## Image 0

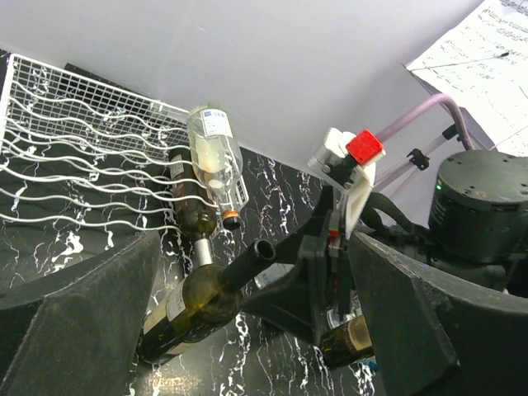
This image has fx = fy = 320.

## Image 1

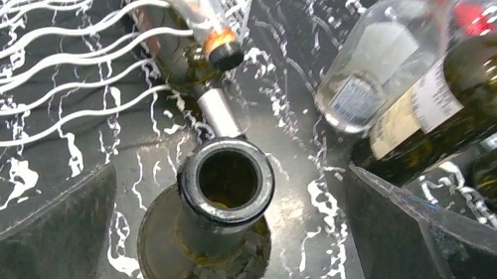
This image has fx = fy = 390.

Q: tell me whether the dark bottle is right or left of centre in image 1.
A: Right.
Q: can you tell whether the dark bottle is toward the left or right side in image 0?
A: Right.
